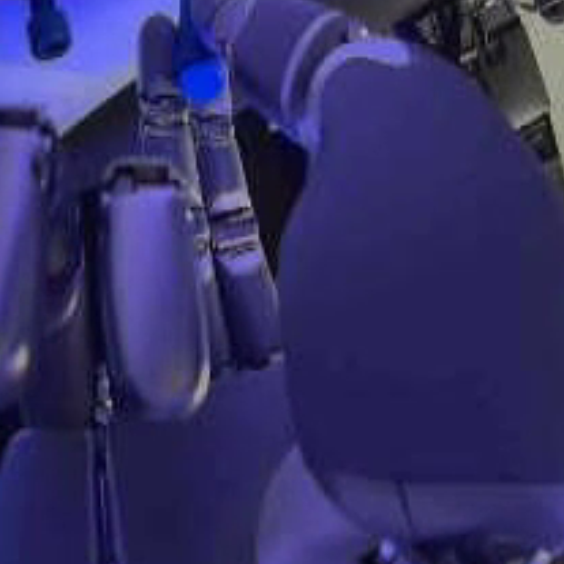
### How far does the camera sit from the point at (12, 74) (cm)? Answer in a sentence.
The point at (12, 74) lies at roughly 12.1 centimeters from the camera.

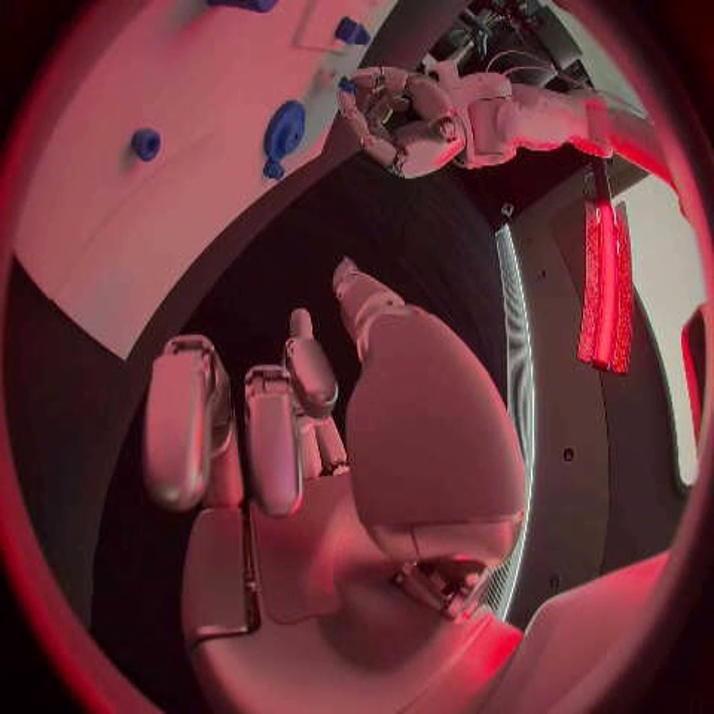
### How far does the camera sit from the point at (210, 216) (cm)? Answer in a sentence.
The point at (210, 216) lies at roughly 15.5 centimeters from the camera.

